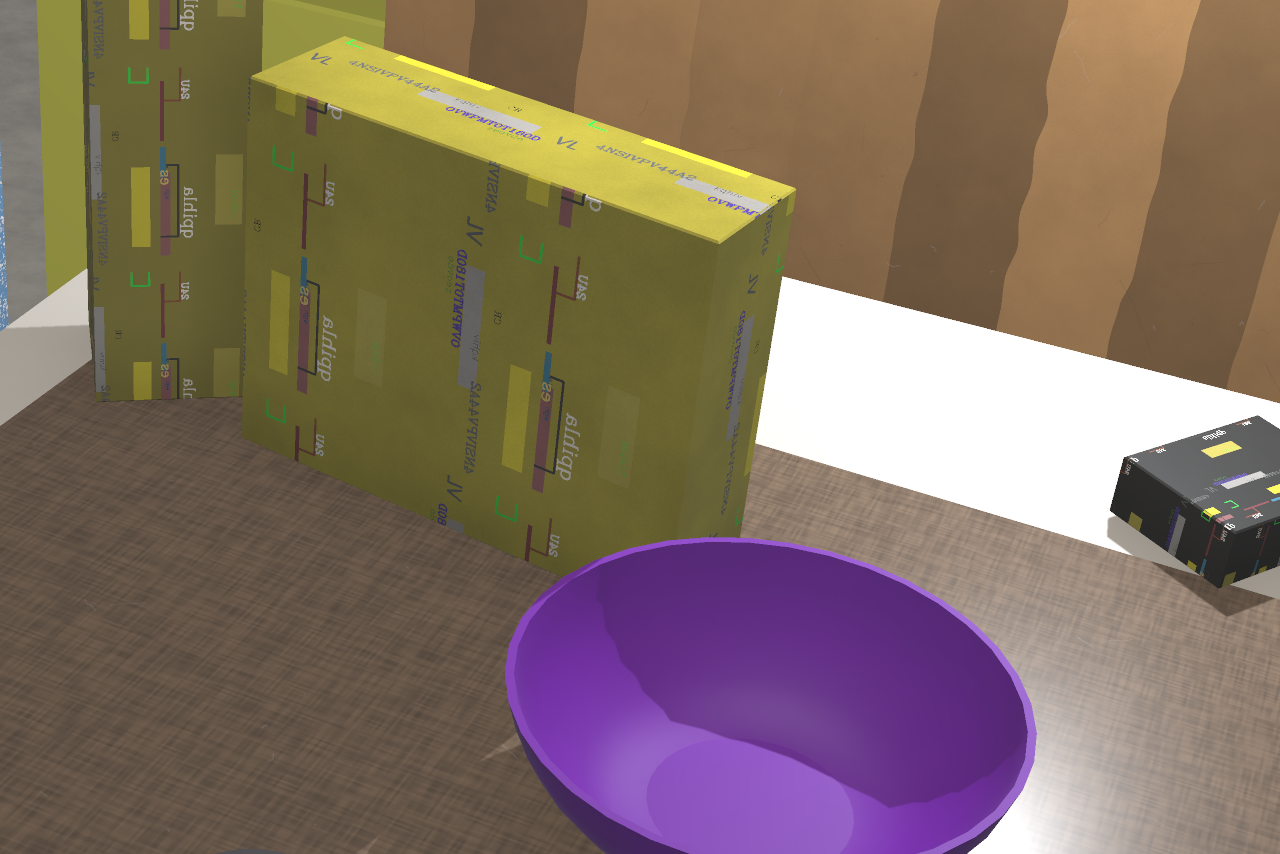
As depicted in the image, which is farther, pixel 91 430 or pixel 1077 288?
pixel 1077 288

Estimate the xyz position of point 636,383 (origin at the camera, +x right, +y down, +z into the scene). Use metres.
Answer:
(-0.001, -0.016, 0.795)

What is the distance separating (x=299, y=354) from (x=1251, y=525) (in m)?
0.40

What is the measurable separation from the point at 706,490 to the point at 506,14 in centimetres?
56.1

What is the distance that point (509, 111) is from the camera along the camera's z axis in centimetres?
82.9

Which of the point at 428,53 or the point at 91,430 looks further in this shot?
the point at 428,53

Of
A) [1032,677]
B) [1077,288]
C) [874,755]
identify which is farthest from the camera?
[1077,288]

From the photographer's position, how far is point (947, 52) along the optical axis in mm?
1222

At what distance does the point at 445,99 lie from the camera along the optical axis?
832 millimetres

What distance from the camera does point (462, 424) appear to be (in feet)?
2.78

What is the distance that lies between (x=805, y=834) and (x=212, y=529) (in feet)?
0.91

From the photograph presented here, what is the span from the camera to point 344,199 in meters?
0.83

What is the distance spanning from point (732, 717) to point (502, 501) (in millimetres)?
137

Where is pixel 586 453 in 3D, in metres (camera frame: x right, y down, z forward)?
(-0.020, 0.010, 0.821)

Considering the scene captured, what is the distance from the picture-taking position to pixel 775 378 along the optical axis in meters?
1.02

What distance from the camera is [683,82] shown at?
1285mm

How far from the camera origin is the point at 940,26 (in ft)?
3.99

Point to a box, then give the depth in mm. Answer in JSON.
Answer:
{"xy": [503, 307], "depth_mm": 813}
